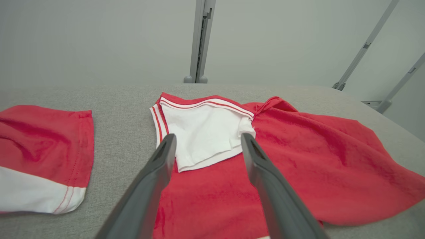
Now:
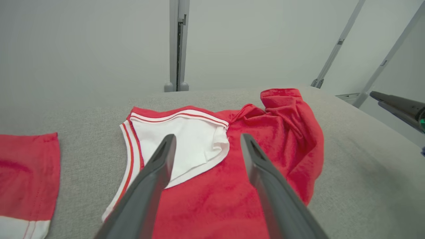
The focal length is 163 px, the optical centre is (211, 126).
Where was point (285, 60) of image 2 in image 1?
[307, 61]
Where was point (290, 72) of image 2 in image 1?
[311, 73]
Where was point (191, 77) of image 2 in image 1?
[210, 71]
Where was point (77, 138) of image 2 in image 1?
[109, 117]
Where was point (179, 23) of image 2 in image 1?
[204, 17]
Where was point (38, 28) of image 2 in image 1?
[71, 14]
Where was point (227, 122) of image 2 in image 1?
[252, 113]
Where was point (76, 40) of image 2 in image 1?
[105, 29]
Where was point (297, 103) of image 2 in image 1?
moved
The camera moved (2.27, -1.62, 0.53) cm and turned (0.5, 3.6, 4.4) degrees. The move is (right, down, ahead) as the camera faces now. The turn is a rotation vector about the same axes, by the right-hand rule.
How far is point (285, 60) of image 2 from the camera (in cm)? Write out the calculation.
Same point in image 1: (307, 61)
Lens distortion: small
With the camera's turn undone = (307, 61) rotated by (-0.5, -3.6, -4.4) degrees = (288, 58)
Disparity in x = 288 - 285 = 3 px, too small to triangulate
Depth ≈ 89.4 cm
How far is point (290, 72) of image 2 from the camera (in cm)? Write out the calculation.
Same point in image 1: (311, 73)
Lens distortion: small
With the camera's turn undone = (311, 73) rotated by (-0.5, -3.6, -4.4) degrees = (293, 70)
Disparity in x = 293 - 290 = 3 px, too small to triangulate
Depth ≈ 96.5 cm
